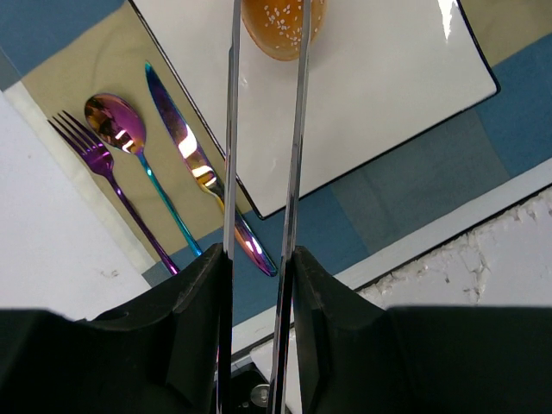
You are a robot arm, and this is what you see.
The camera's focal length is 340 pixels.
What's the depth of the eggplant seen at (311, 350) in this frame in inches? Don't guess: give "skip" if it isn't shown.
skip
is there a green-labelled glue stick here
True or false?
false
distance camera the point at (285, 212)
Answer in inches.
approximately 11.6 in
